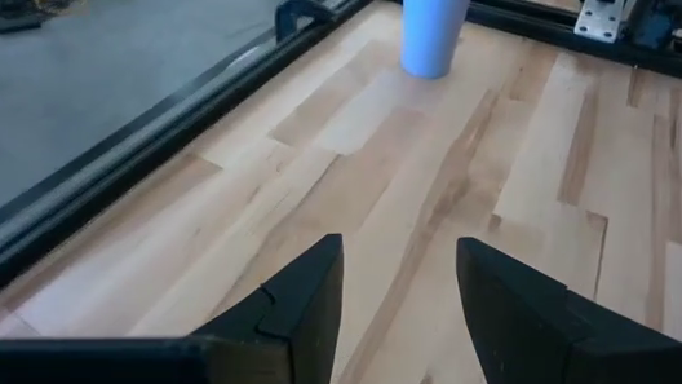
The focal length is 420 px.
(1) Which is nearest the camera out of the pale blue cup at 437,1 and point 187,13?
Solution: The pale blue cup at 437,1
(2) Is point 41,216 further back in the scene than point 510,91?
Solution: No
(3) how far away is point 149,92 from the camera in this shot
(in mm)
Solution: 1890 millimeters
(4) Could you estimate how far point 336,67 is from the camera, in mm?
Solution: 485 millimeters
